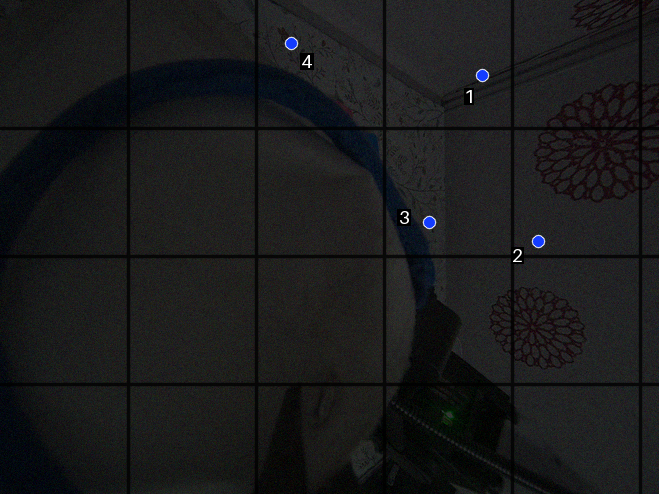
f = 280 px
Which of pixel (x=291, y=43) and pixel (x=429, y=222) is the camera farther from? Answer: Pixel (x=429, y=222).
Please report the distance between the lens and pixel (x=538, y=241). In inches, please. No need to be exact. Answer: Around 25 in.
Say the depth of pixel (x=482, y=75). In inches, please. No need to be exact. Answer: Around 26 in.
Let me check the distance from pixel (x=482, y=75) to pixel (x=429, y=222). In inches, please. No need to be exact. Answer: Around 13 in.
